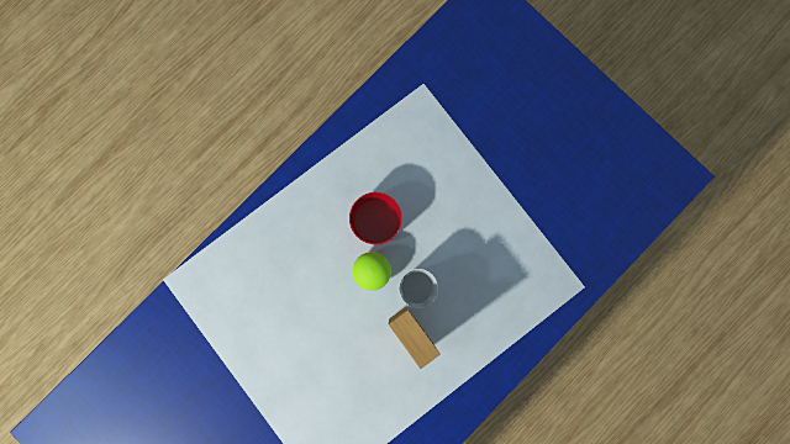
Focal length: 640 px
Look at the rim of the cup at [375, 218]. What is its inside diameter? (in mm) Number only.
81
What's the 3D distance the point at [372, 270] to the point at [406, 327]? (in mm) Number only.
129
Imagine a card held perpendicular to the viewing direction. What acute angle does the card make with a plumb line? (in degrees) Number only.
85
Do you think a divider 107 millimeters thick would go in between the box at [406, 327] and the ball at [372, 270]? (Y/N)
N
